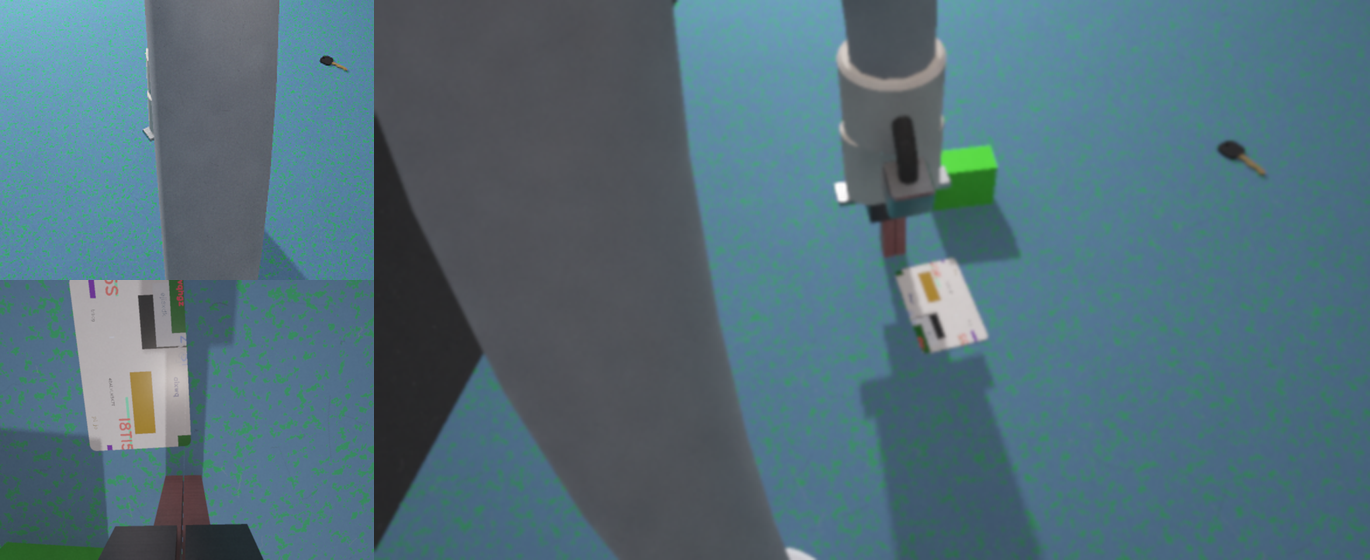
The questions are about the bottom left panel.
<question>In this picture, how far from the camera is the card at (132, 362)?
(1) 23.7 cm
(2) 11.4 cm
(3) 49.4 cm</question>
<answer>2</answer>
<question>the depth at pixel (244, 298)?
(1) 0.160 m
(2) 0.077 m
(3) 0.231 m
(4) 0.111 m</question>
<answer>4</answer>
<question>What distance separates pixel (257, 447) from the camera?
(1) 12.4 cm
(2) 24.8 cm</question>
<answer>1</answer>
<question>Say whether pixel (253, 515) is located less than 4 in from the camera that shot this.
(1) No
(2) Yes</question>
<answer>1</answer>
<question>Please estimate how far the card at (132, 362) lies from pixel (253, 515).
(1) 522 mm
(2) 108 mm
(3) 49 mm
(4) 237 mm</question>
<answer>2</answer>
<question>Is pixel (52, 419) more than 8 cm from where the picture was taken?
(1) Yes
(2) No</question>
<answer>1</answer>
